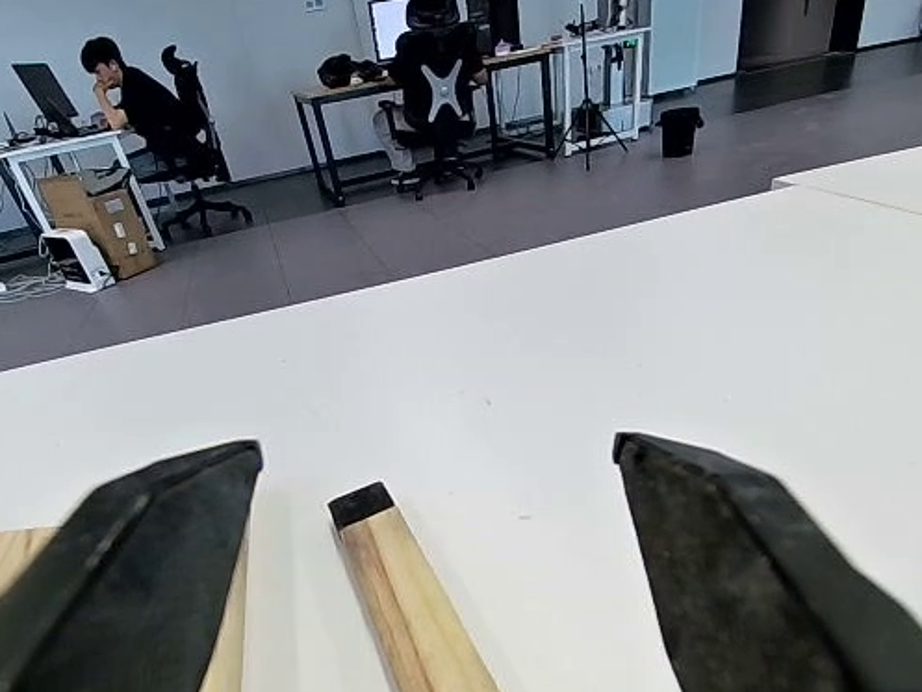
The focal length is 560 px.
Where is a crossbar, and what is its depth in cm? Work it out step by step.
Pixel: (418, 642)
Opposite edges: (390, 673), (467, 631)
Apparent size = sqrt((467 - 390)**2 + (673 - 631)**2) = 88 px
Actual size ~ 2.5 cm
Distance from the camera = focal length * actual size / apparent size = 560 * 2.5 / 88 = 15.9 cm
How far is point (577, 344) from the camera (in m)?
0.324
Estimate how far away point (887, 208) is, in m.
0.423
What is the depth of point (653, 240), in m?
0.432
